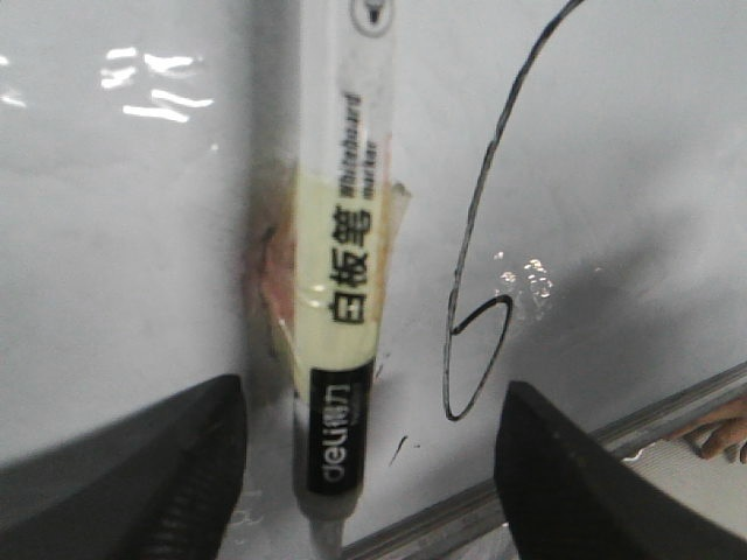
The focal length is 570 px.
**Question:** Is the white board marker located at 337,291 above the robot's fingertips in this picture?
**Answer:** Yes.

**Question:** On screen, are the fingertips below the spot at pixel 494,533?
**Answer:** No.

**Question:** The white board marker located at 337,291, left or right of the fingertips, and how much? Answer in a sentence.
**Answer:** Taken left-right from the claw, the white board marker located at 337,291 is located 0.006 meters to the left.

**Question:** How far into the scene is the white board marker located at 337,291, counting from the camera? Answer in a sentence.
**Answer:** From the lens, the white board marker located at 337,291 is about 0.105 meters away.

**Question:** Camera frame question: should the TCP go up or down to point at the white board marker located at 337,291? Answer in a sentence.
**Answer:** To point straight at the white board marker located at 337,291, the robot's hand shifts in its camera picture up.

